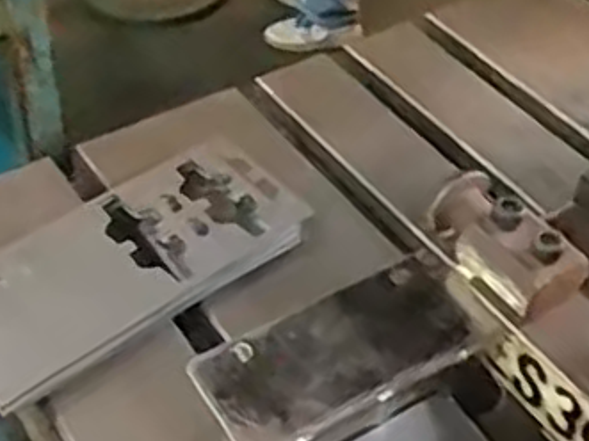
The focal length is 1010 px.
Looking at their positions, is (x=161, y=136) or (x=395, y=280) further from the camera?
(x=161, y=136)

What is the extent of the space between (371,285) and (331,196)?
0.203 metres

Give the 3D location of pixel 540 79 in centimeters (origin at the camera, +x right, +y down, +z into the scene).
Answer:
(23.7, -13.7, 98.0)

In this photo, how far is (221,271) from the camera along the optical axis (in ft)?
2.430

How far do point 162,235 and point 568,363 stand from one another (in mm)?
330

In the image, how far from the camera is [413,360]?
54.3cm

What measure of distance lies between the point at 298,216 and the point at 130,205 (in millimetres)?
130

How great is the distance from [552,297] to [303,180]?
0.880 feet

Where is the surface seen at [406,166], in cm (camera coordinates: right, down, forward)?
(9.8, -4.8, 88.9)

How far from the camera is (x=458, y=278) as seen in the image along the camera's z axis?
0.590 meters

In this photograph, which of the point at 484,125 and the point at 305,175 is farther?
the point at 484,125

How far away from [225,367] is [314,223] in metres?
0.260

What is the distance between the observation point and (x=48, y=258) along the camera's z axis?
742 mm

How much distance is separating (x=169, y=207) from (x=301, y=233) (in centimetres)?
10.4

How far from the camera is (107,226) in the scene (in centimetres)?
75.4

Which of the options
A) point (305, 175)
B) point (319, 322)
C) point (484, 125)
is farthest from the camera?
point (484, 125)

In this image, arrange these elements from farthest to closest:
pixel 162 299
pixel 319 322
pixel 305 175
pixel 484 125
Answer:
pixel 484 125, pixel 305 175, pixel 162 299, pixel 319 322

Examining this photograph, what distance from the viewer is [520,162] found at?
976 millimetres

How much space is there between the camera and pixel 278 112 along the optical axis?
91.9 centimetres

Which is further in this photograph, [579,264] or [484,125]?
[484,125]

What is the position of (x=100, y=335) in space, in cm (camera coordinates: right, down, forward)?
(-13.3, 7.9, 68.7)

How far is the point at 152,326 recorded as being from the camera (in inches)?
28.05

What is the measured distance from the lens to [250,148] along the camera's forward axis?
0.832 metres
